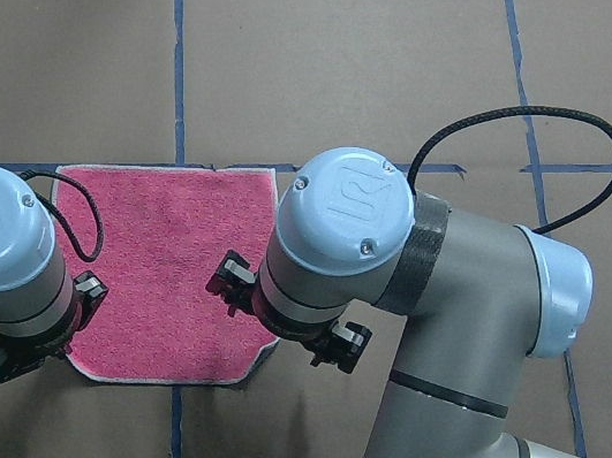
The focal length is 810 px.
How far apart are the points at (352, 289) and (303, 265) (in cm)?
3.5
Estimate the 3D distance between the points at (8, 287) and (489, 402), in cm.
30.1
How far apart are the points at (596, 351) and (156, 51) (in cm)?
58.4
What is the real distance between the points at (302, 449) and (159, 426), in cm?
14.2
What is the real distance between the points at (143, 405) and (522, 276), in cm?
42.4
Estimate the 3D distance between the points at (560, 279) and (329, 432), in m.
0.360
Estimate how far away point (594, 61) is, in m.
0.949
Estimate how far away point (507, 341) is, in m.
0.486
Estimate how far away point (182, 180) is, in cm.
88.9
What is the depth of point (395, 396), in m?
0.505
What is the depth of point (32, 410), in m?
0.801
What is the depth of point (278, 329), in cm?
64.5
